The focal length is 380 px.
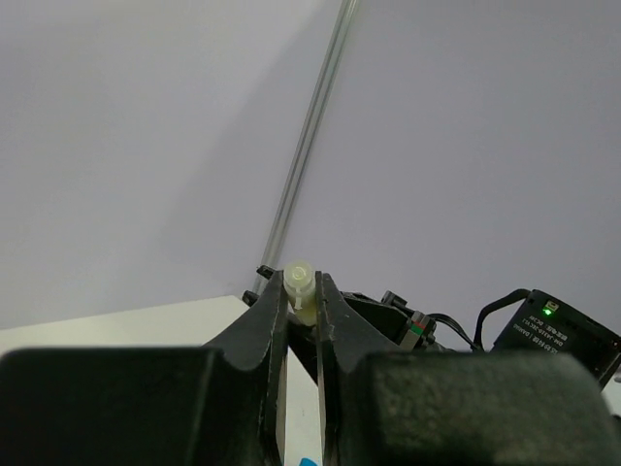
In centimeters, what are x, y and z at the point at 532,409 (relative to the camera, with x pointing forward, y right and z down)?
(3.1, 1.8, 1.4)

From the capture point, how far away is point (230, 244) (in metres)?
0.938

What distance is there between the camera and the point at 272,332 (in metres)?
0.089

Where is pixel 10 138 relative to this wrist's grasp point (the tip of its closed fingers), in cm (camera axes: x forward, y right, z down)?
(38.1, -42.6, -15.9)

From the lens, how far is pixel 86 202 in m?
0.642

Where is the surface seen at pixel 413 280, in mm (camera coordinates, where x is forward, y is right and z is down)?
(826, 222, 95)

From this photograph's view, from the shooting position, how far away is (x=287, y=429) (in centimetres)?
61.0

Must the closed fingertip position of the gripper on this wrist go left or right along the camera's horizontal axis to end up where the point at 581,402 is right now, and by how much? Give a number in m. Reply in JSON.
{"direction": "right", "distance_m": 0.025}

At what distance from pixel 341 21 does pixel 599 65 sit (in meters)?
0.551

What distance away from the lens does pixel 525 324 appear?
0.231 metres

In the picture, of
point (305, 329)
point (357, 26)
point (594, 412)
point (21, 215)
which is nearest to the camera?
point (594, 412)

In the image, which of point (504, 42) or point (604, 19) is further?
point (504, 42)

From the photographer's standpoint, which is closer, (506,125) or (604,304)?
(604,304)

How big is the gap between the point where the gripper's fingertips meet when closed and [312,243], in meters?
0.837

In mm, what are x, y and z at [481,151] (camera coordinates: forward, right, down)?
(744, 336, -167)

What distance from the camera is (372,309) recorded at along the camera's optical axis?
7.91 inches

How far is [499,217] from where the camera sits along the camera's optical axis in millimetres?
725

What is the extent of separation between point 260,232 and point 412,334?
32.72 inches

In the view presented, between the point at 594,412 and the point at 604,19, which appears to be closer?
the point at 594,412

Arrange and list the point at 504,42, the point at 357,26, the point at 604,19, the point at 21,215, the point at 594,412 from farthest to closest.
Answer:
the point at 357,26 → the point at 504,42 → the point at 604,19 → the point at 21,215 → the point at 594,412

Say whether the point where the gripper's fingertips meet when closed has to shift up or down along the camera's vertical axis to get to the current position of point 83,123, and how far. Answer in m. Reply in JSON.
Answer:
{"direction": "up", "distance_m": 0.198}

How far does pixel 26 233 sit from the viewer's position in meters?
0.592

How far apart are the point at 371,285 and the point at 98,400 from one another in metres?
0.875

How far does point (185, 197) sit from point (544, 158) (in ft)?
2.284

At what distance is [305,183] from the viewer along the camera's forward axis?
3.288 ft

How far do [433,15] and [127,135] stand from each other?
66.9 centimetres

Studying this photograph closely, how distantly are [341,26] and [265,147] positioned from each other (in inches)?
13.73
